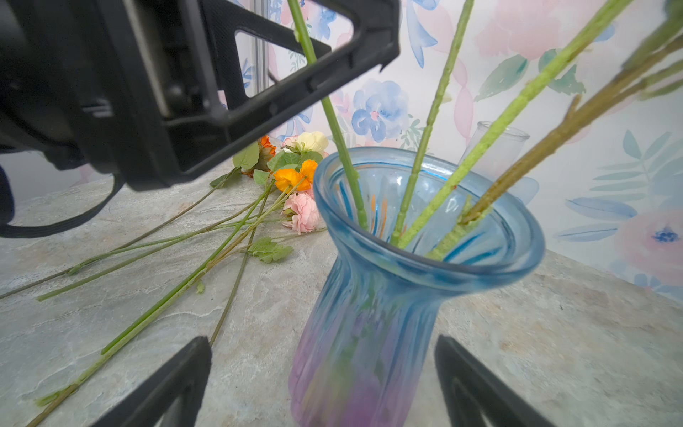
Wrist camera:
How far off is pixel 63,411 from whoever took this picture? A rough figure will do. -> approx. 20 cm
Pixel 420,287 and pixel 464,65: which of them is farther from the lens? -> pixel 464,65
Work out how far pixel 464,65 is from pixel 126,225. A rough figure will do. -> approx. 67 cm
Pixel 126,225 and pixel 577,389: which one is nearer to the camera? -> pixel 577,389
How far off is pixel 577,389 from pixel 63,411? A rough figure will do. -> approx. 51 cm
